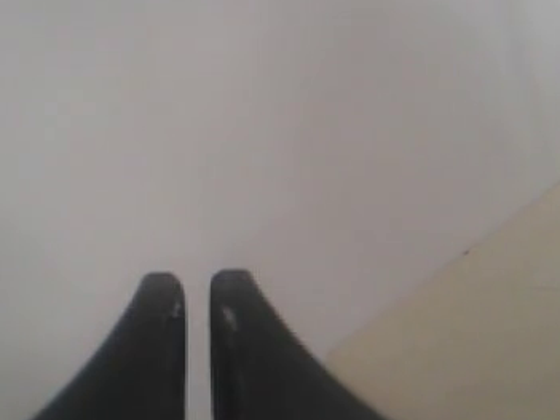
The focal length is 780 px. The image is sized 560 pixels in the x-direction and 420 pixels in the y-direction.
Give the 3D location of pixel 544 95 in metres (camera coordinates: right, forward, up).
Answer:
(0.412, 1.282, 0.183)

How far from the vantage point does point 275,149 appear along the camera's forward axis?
3.037ft

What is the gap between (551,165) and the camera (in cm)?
129.9

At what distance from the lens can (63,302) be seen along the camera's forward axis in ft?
2.505

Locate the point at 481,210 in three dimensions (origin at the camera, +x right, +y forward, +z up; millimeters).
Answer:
(288, 1183, 2)

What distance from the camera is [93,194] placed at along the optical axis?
777 millimetres

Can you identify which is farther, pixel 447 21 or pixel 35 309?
pixel 447 21

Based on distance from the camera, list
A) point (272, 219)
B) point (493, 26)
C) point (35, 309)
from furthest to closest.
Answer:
point (493, 26) > point (272, 219) > point (35, 309)

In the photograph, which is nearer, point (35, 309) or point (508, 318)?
point (35, 309)

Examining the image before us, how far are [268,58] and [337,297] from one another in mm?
309

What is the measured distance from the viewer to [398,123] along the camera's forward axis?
1062 mm

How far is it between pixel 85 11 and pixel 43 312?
0.300 meters

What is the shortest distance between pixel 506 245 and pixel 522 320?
0.258 m

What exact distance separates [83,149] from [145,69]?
0.368 feet

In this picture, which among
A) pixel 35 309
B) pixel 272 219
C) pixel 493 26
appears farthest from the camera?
pixel 493 26

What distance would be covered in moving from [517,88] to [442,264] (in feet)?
1.029

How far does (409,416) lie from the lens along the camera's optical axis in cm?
83.8

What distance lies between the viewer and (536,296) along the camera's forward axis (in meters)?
1.019

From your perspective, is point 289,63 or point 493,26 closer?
point 289,63

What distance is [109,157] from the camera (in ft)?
2.582

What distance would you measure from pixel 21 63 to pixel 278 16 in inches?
12.96

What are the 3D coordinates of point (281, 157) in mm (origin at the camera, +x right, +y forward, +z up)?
(2, 933, 62)

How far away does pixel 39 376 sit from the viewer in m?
0.752
